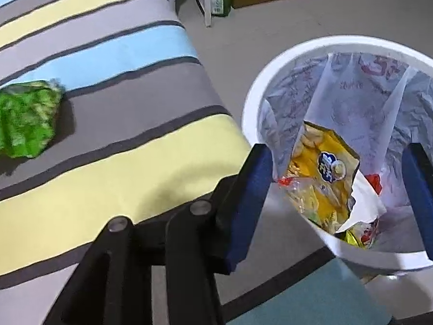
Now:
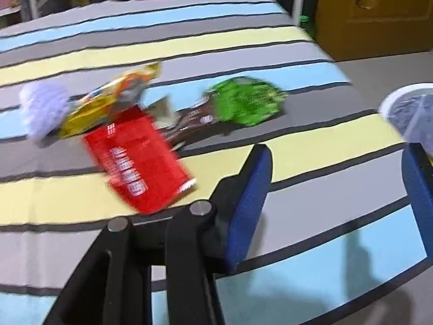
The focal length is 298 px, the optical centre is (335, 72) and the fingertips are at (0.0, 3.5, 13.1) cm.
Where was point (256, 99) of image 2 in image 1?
[31, 117]
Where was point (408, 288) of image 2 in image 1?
out of view
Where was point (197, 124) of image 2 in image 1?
out of view
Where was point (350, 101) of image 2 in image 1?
[178, 96]
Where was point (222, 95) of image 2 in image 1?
out of view
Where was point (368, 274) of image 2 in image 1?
out of view
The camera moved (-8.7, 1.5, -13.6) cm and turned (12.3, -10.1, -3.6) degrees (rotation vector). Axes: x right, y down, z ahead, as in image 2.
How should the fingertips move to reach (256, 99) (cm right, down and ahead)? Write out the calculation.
In image 1: (31, 117)
Lens distortion: too large to triangulate
Depth by eye ≈ 25.6 cm
Right of the camera ≈ -7.0 cm
Down from the camera ≈ 2.4 cm
Offset = (right, down, depth) − fingertips = (-7.0, 2.4, 25.6) − (0.0, 3.5, 13.1) = (-7.0, -1.1, 12.5) cm
If I closed now, would that point be between the fingertips? no
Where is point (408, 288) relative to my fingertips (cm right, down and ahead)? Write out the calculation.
In image 1: out of view, so can't triangulate
Depth by eye ≈ 14.7 cm
Right of the camera ≈ 4.6 cm
Down from the camera ≈ 13.6 cm
Offset = (right, down, depth) − fingertips = (4.6, 13.6, 14.7) − (0.0, 3.5, 13.1) = (4.6, 10.1, 1.6) cm
If I closed now, would that point be between the fingertips? no
